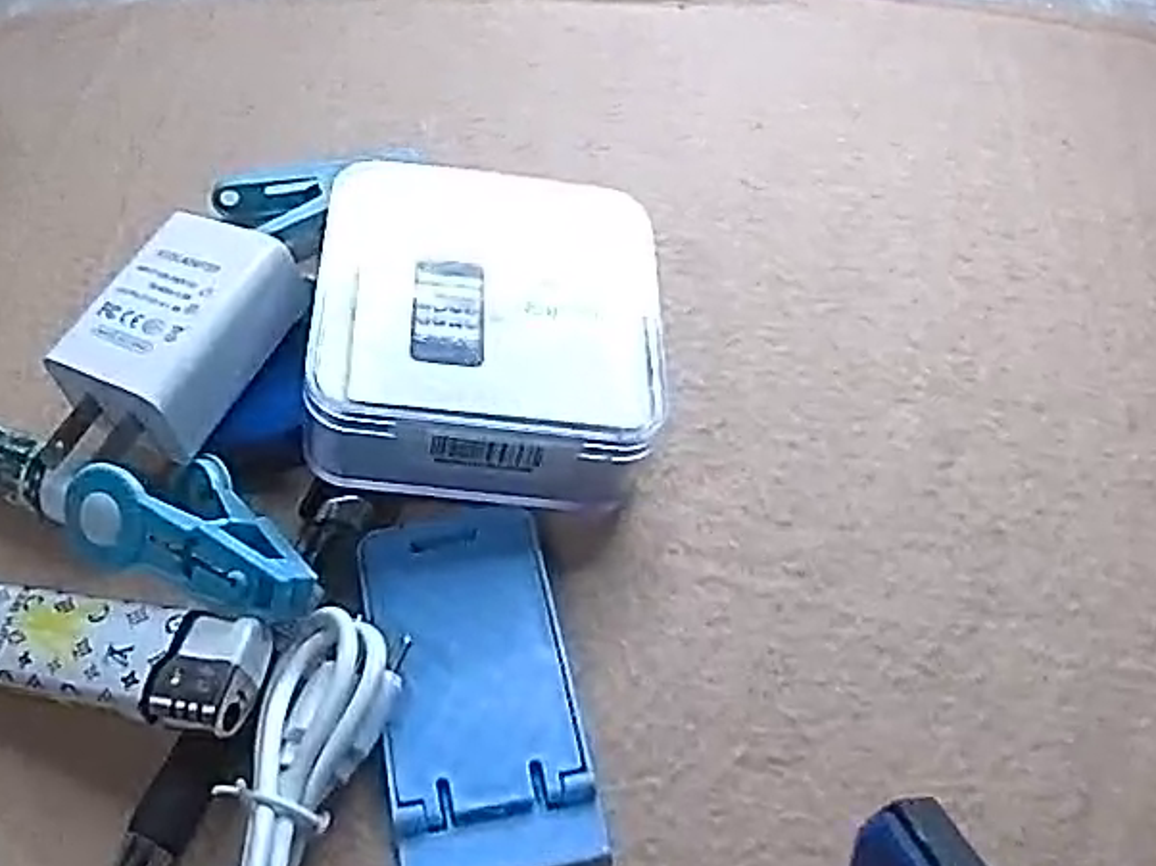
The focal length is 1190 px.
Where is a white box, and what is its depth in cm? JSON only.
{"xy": [492, 329], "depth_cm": 23.0}
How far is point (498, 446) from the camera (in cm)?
22.2
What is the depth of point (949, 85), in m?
0.31
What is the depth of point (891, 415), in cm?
24.4
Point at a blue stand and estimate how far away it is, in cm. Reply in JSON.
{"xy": [482, 722], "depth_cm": 21.1}
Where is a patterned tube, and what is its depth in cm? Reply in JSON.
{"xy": [41, 636], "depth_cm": 22.2}
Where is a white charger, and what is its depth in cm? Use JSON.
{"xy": [175, 319], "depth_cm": 23.6}
